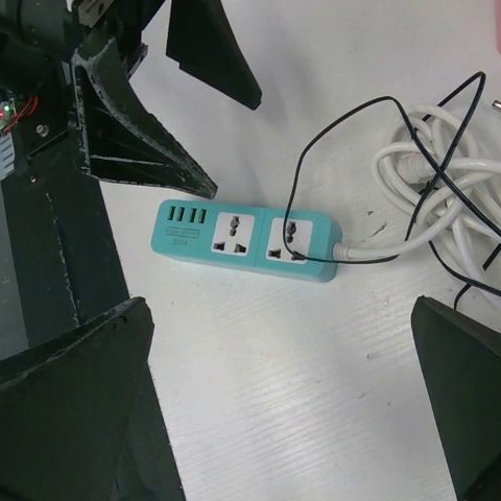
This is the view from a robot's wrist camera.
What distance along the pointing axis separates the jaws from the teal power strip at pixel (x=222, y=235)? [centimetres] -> 16.4 centimetres.
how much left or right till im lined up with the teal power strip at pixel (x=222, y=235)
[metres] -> Left: 0.051 metres.
